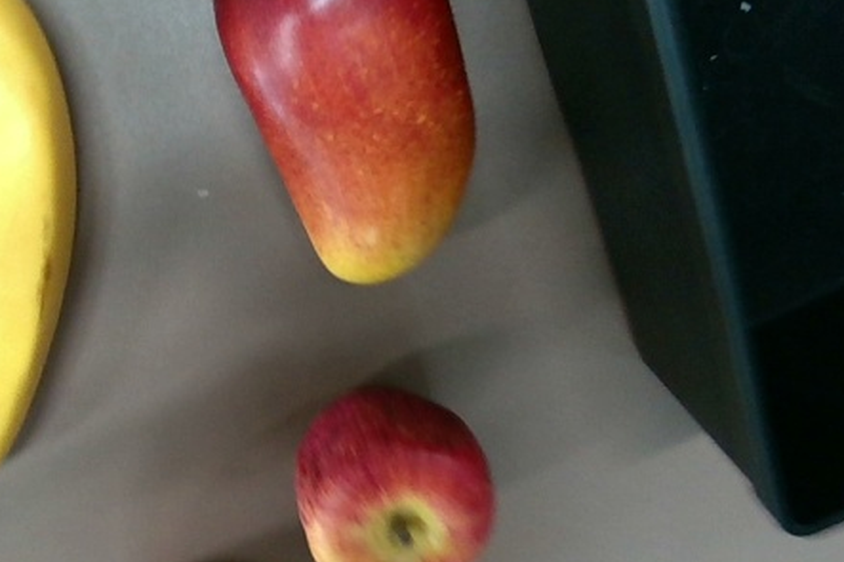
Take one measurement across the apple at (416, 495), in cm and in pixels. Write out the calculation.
Physical size ≈ 6.7 cm
Edge pixels: (296, 495), (494, 495)
Size in pixels = 494 - 296 = 198 px
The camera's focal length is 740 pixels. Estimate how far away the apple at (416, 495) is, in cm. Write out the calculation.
Distance from the camera = focal length · physical size / size in pixels = 740 · 6.7 / 198 = 25.0 cm
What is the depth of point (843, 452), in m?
0.23
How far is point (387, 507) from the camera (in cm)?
24.1
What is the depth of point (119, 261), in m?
0.26
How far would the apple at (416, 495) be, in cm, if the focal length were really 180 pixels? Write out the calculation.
Distance from the camera = focal length · physical size / size in pixels = 180 · 6.7 / 198 = 6.1 cm
